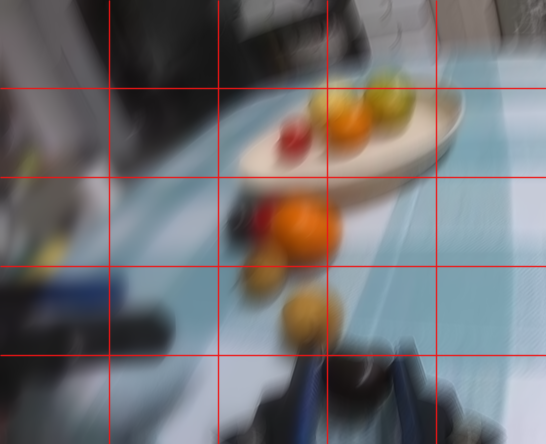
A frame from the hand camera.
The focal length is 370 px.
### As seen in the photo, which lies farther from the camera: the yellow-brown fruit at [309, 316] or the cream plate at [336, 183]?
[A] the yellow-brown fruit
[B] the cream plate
[B] the cream plate

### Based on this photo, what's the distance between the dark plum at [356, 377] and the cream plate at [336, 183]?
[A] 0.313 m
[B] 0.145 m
[B] 0.145 m

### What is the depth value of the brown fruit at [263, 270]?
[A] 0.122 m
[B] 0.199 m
[B] 0.199 m

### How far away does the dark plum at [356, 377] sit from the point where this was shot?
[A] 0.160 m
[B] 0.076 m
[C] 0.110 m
[C] 0.110 m

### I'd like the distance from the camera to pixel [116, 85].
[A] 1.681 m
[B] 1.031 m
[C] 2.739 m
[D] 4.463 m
[C] 2.739 m

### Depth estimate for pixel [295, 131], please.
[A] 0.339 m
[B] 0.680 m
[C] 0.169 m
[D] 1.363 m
[A] 0.339 m

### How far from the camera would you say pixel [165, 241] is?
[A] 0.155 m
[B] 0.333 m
[B] 0.333 m

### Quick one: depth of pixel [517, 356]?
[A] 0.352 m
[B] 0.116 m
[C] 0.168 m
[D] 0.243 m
[B] 0.116 m

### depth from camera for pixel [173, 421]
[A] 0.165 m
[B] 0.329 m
[A] 0.165 m

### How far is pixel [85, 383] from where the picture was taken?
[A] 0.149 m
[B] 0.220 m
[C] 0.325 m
[B] 0.220 m

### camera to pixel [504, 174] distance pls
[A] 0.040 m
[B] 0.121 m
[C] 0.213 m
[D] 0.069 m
[C] 0.213 m

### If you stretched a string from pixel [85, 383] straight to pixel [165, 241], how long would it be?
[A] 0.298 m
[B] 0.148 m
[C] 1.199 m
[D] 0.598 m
[B] 0.148 m

